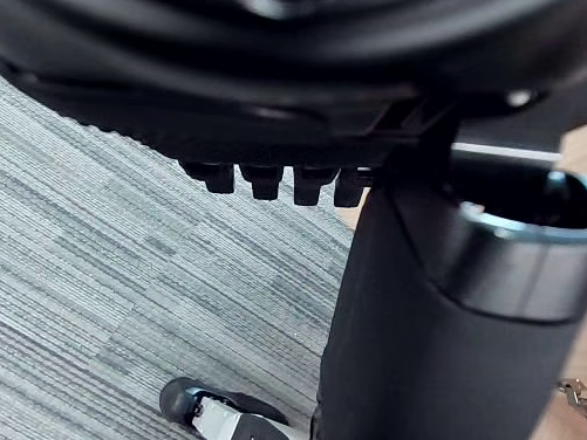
**Question:** Give me the depth of pixel (299,235). Write numbers in words.
**Answer:** Six hundred twenty-two millimetres.

**Question:** How far from the camera would you say pixel (97,145) is? Write numbers in words.
**Answer:** Five hundred fifty-nine millimetres.

**Question:** what depth is pixel (299,355) at
Write numbers in words.
**Answer:** Five hundred sixty-two millimetres.

**Question:** Estimate depth: pixel (95,226). Write numbers in words.
**Answer:** Five hundred twenty-four millimetres.

